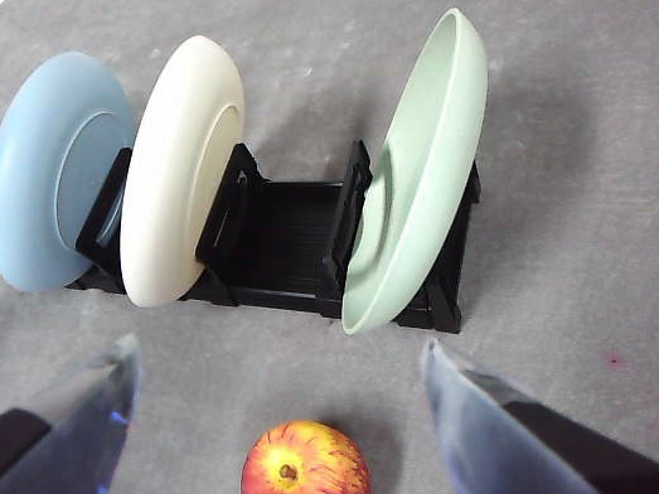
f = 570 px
(1) Sideways, where's the blue plate near 53,187 compared to the fingertips?
Solution: 167 mm to the left
(2) What is the two-direction offset between the gripper axis and the apple near 305,473?
Solution: 13 mm to the right, 159 mm down
(3) How much reach is still needed along the approach axis to get level with the apple near 305,473?
Solution: around 134 mm
(4) How far does the TCP still need to travel forward to reach the level of the blue plate near 53,187?
Solution: around 289 mm
